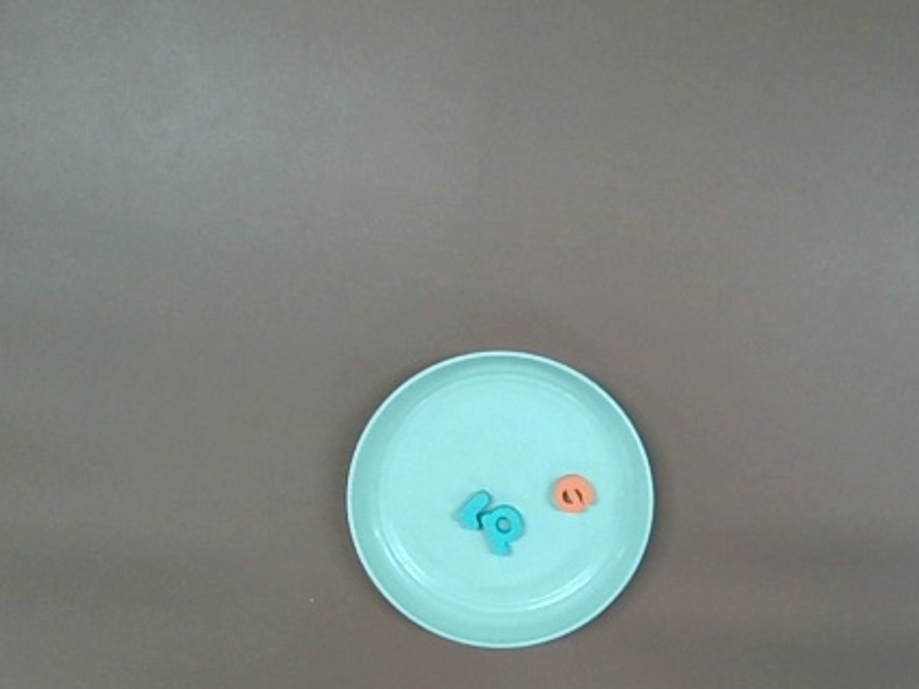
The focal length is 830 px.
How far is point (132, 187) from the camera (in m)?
0.517
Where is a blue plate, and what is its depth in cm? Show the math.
Position in the image: (505, 567)
Opposite edges: (348, 500), (653, 500)
Span in pixels = 653 - 348 = 305 px
Actual span ~ 19.7 cm
Depth = focal length * actual span / span in pixels = 830 * 19.7 / 305 = 53.6 cm
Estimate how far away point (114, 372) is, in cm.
53.9
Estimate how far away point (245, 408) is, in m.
0.547
